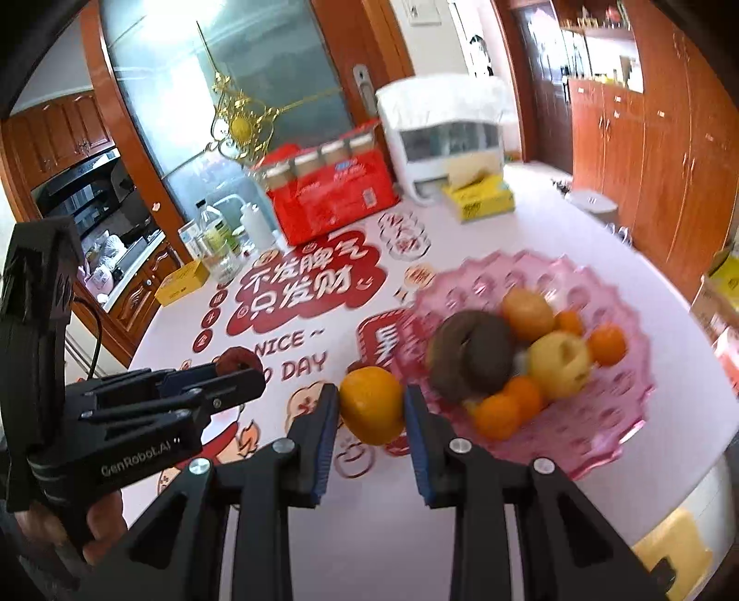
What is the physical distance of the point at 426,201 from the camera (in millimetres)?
608

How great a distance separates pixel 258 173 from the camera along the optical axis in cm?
53.1

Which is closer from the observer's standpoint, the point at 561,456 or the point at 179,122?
the point at 561,456

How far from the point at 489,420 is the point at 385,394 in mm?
141

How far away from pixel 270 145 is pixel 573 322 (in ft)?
2.605

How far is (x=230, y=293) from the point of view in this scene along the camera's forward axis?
59.6cm

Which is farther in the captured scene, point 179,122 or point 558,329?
point 179,122

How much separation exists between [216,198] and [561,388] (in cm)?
92.0

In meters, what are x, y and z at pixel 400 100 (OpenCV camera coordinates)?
(0.059, -0.434, 0.437)

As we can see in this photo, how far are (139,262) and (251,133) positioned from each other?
4.383ft

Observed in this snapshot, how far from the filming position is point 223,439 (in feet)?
1.075

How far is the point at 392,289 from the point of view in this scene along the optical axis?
1.459ft

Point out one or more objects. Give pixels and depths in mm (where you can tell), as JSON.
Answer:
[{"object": "orange", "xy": [372, 405], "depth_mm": 112}, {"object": "white machine", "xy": [443, 134], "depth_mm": 504}, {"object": "red pack", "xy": [333, 194], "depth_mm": 590}, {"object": "dark brown fruit", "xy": [475, 356], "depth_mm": 258}, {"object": "yellow tissue box", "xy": [483, 198], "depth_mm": 489}, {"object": "pink bowl", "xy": [614, 416]}]

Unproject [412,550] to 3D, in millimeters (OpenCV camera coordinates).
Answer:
(39, 211, 191)

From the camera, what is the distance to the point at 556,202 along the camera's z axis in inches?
19.70

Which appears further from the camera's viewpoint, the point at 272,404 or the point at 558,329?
the point at 272,404

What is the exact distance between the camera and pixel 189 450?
0.272 ft

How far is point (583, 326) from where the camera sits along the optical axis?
0.246 meters
